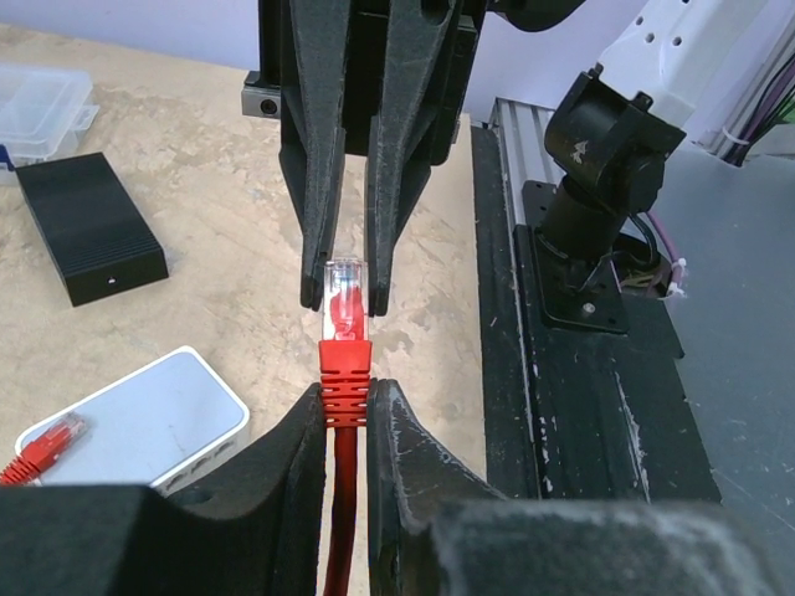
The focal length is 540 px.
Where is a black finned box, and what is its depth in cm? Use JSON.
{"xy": [103, 247], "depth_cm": 36.7}
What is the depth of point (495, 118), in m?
0.695
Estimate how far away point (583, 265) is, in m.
0.452
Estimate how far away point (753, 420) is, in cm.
38.0
